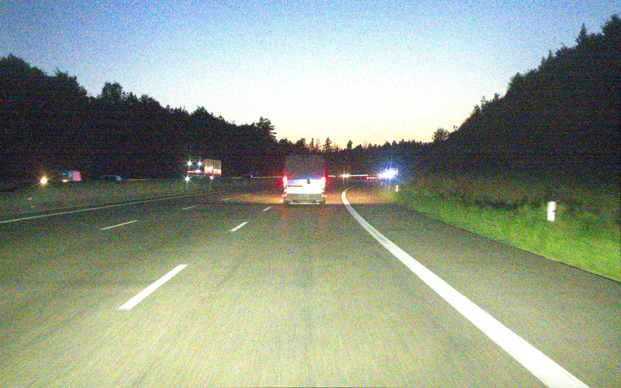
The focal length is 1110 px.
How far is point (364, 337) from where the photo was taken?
1068 centimetres

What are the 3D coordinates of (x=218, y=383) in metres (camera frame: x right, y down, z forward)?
(-0.66, 1.41, 8.13)

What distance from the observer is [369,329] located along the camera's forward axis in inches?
436

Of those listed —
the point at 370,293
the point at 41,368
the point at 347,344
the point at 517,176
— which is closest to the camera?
the point at 41,368

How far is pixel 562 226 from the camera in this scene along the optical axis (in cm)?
2410

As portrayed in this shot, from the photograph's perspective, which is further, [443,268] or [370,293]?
[443,268]

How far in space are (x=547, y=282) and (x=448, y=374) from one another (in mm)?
8076

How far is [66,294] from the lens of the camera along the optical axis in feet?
46.0

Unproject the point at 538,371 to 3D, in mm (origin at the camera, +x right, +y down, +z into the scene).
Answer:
(1842, 1442, 8864)

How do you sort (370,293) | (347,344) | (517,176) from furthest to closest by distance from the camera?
(517,176)
(370,293)
(347,344)

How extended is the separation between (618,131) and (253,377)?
37578mm

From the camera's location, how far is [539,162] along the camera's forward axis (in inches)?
2137

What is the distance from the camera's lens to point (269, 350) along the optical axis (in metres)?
9.72

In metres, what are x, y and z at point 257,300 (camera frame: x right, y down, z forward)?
(-0.62, 1.35, 13.64)

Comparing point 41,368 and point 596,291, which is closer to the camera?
point 41,368

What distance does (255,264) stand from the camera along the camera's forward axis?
18.8m

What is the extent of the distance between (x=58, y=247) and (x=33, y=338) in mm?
12321

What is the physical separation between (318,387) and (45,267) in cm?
1049

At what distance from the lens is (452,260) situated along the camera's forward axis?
66.7 ft

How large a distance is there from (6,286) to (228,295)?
3077mm

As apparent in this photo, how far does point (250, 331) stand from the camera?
10.9 metres

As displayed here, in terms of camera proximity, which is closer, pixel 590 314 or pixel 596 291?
pixel 590 314

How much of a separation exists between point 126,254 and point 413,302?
867 centimetres
